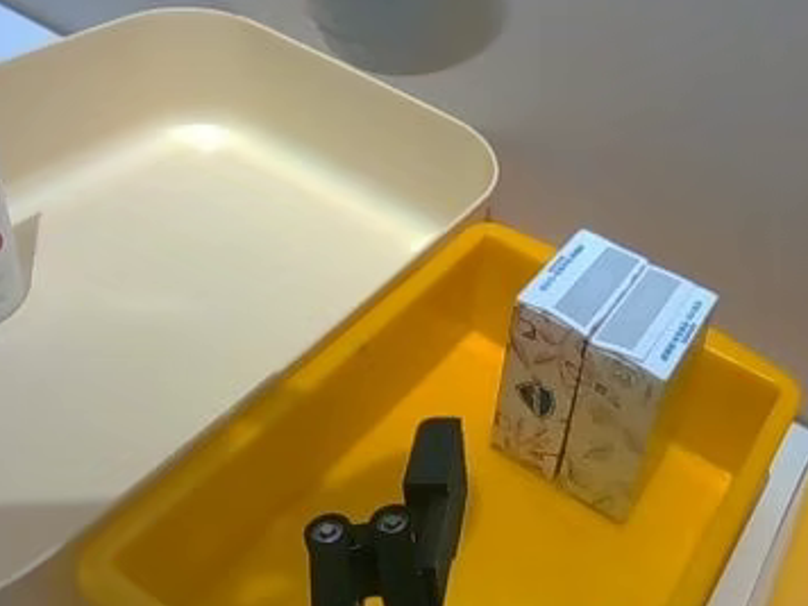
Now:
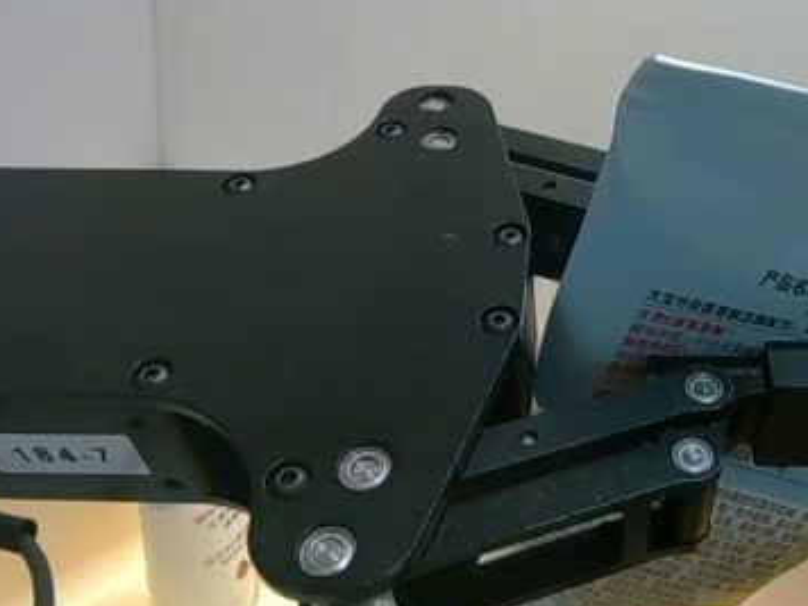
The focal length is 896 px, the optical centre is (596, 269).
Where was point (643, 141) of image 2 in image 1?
moved
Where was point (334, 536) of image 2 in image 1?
on the gripper
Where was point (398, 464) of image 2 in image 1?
on the gripper
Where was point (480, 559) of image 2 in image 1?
on the gripper
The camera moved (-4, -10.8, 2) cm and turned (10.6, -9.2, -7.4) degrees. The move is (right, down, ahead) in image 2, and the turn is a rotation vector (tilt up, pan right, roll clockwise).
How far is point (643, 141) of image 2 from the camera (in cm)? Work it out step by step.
Same point in image 1: it moved, so can't triangulate
Estimated depth ~ 10.8 cm
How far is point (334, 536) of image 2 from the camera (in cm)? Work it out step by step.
Same point in image 1: it moves with the camera, so can't triangulate
Estimated depth ~ 9.8 cm
